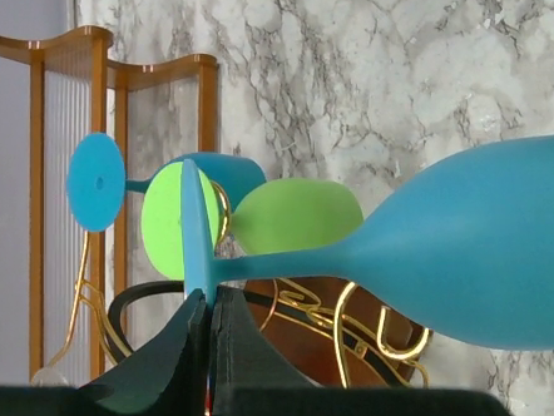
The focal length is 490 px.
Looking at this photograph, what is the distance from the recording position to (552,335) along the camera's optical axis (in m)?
0.16

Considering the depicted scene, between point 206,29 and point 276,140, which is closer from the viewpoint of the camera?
point 276,140

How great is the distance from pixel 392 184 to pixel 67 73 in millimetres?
401

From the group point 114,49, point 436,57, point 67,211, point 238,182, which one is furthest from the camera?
point 114,49

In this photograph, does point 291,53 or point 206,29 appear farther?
point 206,29

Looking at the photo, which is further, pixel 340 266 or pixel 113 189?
pixel 113 189

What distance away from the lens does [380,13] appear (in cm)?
53.3

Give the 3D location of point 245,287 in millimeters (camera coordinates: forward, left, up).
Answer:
(593, 39, -97)

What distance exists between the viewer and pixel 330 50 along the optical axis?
0.56 metres

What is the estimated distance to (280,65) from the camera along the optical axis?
59.7cm

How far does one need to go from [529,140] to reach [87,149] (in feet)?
1.00

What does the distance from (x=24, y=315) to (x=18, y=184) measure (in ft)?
0.64

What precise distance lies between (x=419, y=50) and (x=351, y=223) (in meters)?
0.22

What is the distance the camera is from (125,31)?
75.6cm

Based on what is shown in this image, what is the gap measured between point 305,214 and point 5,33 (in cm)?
66.2

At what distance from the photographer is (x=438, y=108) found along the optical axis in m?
0.50

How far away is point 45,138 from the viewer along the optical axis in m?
0.61

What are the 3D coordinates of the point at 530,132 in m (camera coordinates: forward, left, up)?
(0.451, -0.221, 0.066)

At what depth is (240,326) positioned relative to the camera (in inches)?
4.27

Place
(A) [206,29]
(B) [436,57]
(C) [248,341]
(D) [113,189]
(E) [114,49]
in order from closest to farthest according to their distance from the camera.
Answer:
1. (C) [248,341]
2. (D) [113,189]
3. (B) [436,57]
4. (A) [206,29]
5. (E) [114,49]

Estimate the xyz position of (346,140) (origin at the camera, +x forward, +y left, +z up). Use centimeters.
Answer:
(54.6, -7.4, 7.2)

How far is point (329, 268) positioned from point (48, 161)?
53.7 centimetres

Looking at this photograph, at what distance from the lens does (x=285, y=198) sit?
36.8 centimetres
